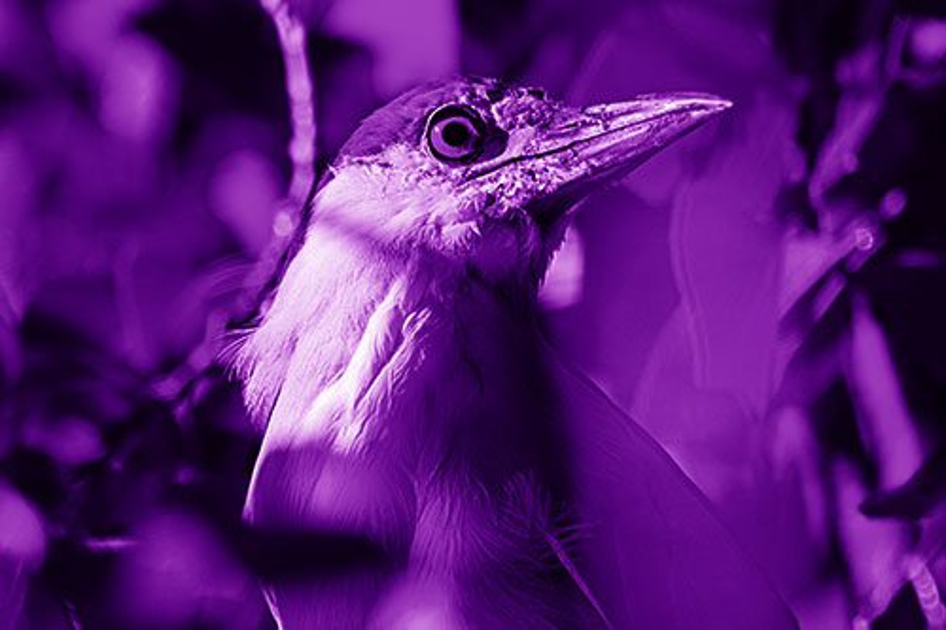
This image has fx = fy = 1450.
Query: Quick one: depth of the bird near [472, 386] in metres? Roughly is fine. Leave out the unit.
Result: 0.34
